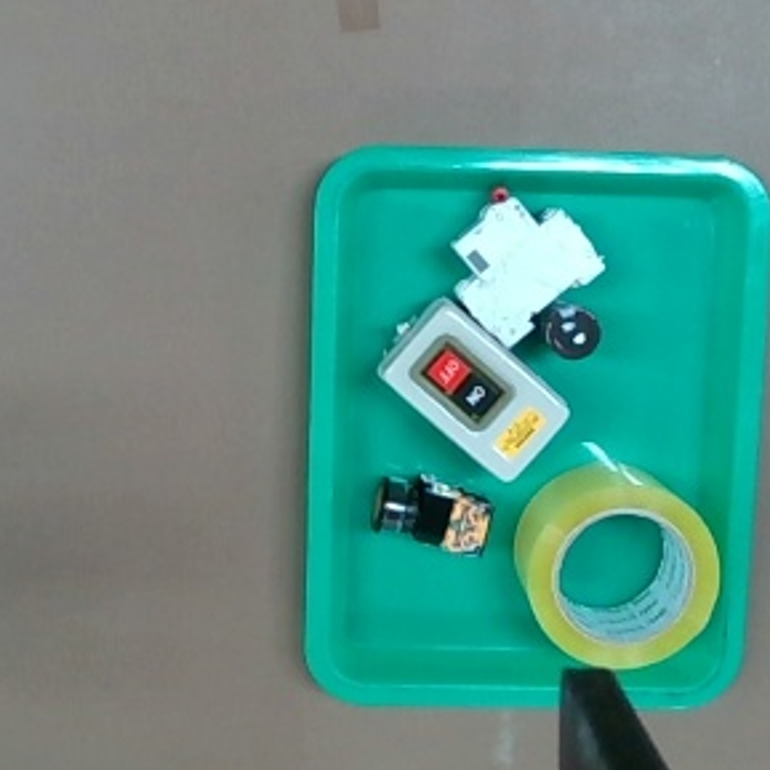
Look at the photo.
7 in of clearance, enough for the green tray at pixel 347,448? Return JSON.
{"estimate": false}
